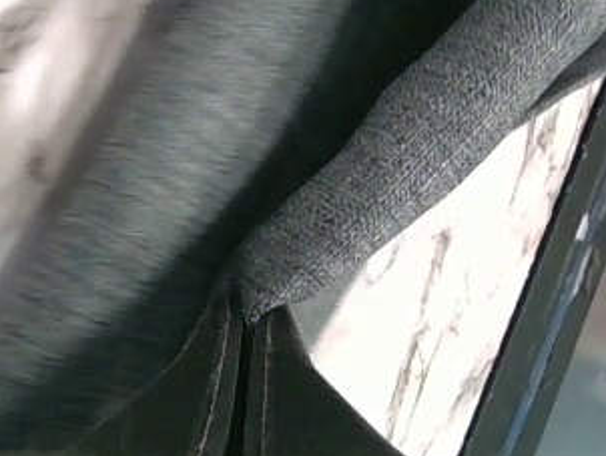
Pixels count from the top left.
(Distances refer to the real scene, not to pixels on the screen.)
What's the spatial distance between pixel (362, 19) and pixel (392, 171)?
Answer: 0.051 m.
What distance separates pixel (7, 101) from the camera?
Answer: 0.122 m.
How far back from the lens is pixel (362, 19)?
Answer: 0.171 m.
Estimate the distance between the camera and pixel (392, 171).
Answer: 0.134 m.
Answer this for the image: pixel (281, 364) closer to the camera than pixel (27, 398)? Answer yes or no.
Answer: Yes.
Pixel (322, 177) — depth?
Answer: 0.136 m.
